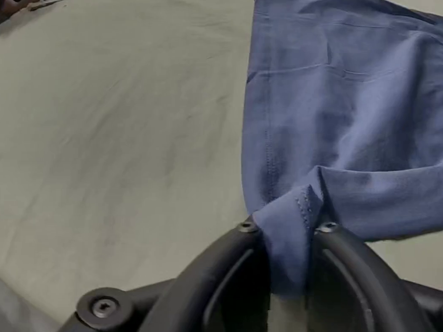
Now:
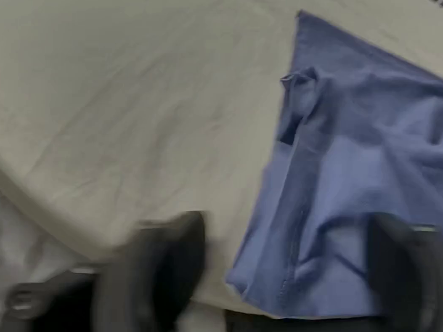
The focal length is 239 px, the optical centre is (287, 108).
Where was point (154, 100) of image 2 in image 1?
[110, 161]
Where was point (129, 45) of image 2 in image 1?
[84, 106]
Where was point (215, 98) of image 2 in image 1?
[172, 143]
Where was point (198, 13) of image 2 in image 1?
[150, 53]
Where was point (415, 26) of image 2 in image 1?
hidden
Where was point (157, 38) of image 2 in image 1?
[109, 91]
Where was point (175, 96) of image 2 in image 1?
[131, 151]
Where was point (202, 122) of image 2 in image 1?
[161, 174]
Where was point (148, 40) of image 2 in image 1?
[101, 96]
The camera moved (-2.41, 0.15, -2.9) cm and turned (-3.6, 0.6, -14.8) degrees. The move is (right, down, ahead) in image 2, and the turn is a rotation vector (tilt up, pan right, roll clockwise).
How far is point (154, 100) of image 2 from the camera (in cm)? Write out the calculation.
Same point in image 1: (110, 161)
Lens distortion: too large to triangulate
Depth by eye ≈ 15.2 cm
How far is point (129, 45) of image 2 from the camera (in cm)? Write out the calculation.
Same point in image 1: (84, 106)
Lens distortion: too large to triangulate
Depth by eye ≈ 17.9 cm
